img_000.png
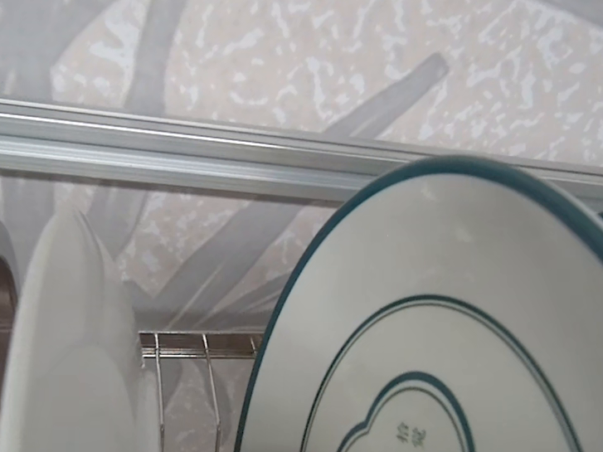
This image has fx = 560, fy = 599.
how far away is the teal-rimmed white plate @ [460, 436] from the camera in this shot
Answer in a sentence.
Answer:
From the lens, the teal-rimmed white plate @ [460, 436] is about 14.6 cm away.
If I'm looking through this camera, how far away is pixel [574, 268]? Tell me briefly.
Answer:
The distance between the lens and pixel [574, 268] is 10.9 cm.
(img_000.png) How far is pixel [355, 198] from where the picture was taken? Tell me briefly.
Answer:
Pixel [355, 198] is at a depth of 19.1 cm.
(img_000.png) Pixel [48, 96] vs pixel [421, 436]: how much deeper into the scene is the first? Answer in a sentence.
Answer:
Pixel [48, 96] sits deeper in the scene than pixel [421, 436], by 16.2 cm.
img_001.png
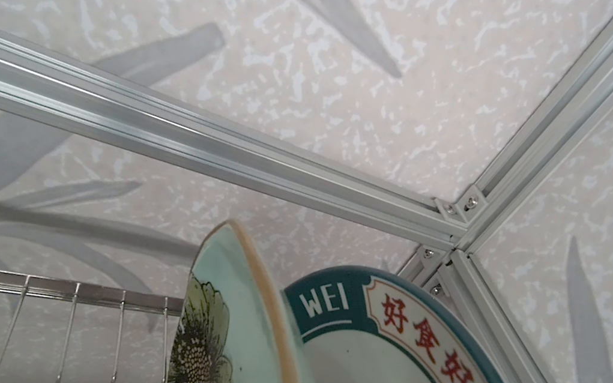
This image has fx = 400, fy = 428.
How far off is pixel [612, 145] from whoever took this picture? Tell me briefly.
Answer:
In camera coordinates, pixel [612, 145] has a depth of 31.5 cm.
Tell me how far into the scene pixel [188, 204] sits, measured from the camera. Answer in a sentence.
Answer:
The estimated depth of pixel [188, 204] from the camera is 35.6 cm.
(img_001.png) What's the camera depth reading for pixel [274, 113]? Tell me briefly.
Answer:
The z-distance from the camera to pixel [274, 113] is 32.0 cm.
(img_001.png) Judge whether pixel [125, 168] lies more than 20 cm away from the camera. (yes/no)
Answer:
yes
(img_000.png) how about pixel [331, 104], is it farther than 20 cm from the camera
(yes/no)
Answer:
yes
